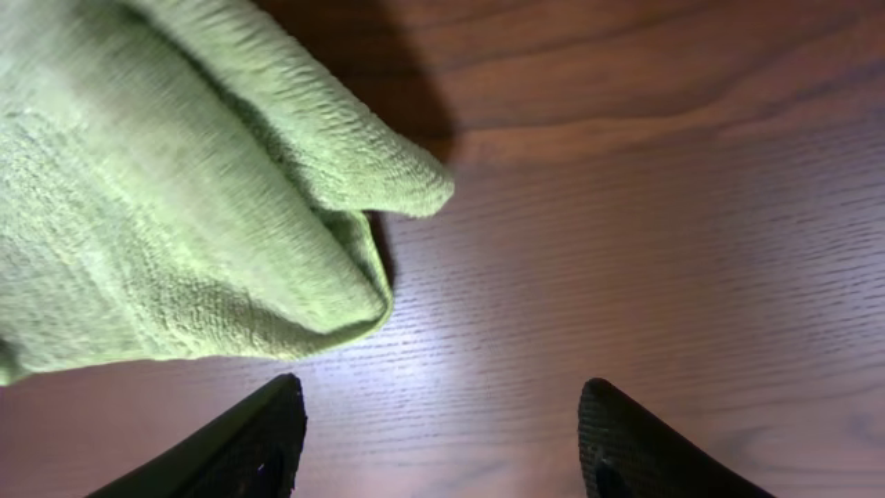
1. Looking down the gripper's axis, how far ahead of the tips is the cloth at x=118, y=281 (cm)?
Roughly 10.6 cm.
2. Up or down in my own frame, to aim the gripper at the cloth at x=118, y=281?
Down.
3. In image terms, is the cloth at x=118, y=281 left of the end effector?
Yes.
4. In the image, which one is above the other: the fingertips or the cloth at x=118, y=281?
The cloth at x=118, y=281.
